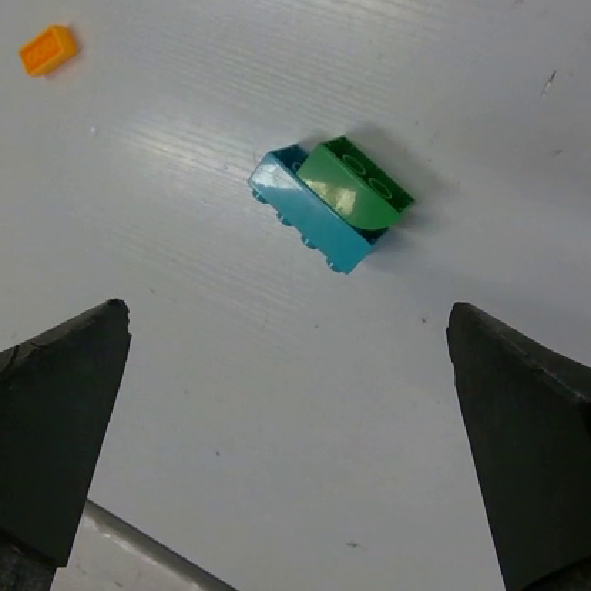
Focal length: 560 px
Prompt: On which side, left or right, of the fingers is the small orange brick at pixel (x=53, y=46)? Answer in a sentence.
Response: To bring the tool in line with the small orange brick at pixel (x=53, y=46), nudge it left.

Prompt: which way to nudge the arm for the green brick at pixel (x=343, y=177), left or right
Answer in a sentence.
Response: To bring the tool in line with the green brick at pixel (x=343, y=177), nudge it right.

